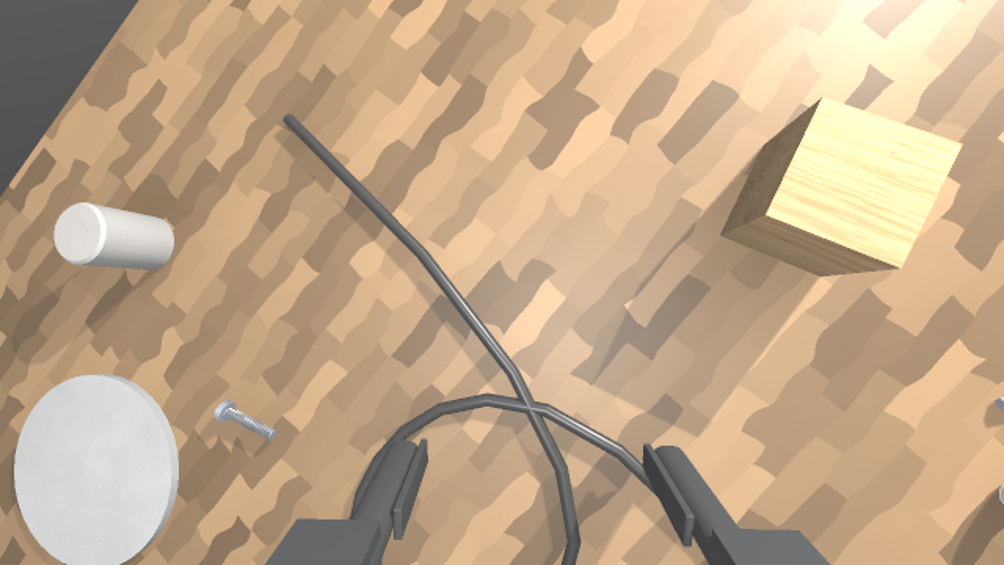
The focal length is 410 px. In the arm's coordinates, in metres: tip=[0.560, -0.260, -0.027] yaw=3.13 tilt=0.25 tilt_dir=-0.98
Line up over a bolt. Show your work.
Bolt: at (242, 419)
Where the gripper would land: (538, 435)
Error right in the picture ≈ -0.139 m
Error up in the picture ≈ 0.001 m
Picture right, in the arm's axes = (cos(yaw), sin(yaw)) = (cos(3.13), sin(3.13)) = (-1.000, 0.012)
Picture up, in the arm's axes = (-sin(yaw), cos(yaw)) = (-0.012, -1.000)
Move = error right × picture right + error up × picture up = -0.139 × (-1.000, 0.012) + 0.001 × (-0.012, -1.000) = (0.139, -0.003) m
New position = tip + move = (0.560, -0.260) + (0.139, -0.003) = (0.699, -0.263) m
Length of the move = √(0.139² + (-0.003)²) = 0.139 m
Lined up to begin with (within 0.02 m)? 0.139 ≥ 0.02, so no
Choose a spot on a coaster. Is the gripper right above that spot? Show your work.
Coaster: at (96, 470)
Where the gripper would land: (538, 435)
Error right in the picture ≈ -0.224 m
Error up in the picture ≈ -0.030 m
Picture right, in the arm's axes = (cos(yaw), sin(yaw)) = (cos(3.13), sin(3.13)) = (-1.000, 0.012)
Picture up, in the arm's axes = (-sin(yaw), cos(yaw)) = (-0.012, -1.000)
Move = error right × picture right + error up × picture up = -0.224 × (-1.000, 0.012) + (-0.030) × (-0.012, -1.000) = (0.224, 0.027) m
New position = tip + move = (0.560, -0.260) + (0.224, 0.027) = (0.784, -0.233) m
Length of the move = √(0.224² + 0.027²) = 0.226 m
Lined up (within 0.02 m)? 0.226 ≥ 0.02, so no
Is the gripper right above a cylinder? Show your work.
Cylinder: at (112, 237)
Where the gripper would land: (538, 435)
Error right in the picture ≈ -0.187 m
Error up in the picture ≈ 0.085 m
Picture right, in the arm's axes = (cos(yaw), sin(yaw)) = (cos(3.13), sin(3.13)) = (-1.000, 0.012)
Picture up, in the arm's axes = (-sin(yaw), cos(yaw)) = (-0.012, -1.000)
Move = error right × picture right + error up × picture up = -0.187 × (-1.000, 0.012) + 0.085 × (-0.012, -1.000) = (0.186, -0.087) m
New position = tip + move = (0.560, -0.260) + (0.186, -0.087) = (0.746, -0.347) m
Length of the move = √(0.186² + (-0.087)²) = 0.205 m
Lined up (within 0.02 m)? 0.205 ≥ 0.02, so no
